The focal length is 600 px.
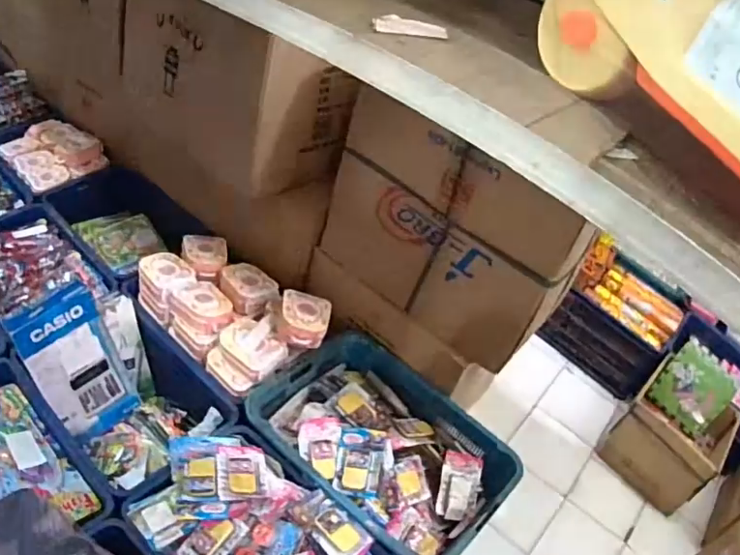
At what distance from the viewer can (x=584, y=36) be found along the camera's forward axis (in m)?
0.573

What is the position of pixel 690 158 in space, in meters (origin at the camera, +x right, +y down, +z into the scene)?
(0.338, -0.129, 0.552)

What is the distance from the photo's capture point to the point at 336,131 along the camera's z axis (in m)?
1.740

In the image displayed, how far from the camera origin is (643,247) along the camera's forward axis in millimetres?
390

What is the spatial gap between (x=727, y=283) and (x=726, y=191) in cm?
20.8

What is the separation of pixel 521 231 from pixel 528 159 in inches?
41.94

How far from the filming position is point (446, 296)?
5.438ft

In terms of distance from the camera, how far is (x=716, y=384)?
2213 millimetres

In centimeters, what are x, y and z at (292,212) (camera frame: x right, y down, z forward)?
(-24.9, -21.1, 190.6)

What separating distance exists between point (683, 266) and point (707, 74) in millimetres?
200

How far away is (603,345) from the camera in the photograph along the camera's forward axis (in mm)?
2603

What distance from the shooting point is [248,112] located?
1.619 metres

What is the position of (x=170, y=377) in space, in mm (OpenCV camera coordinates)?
(-638, 319, 1808)

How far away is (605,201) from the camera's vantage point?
0.397 meters

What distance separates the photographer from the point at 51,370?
148.9 cm
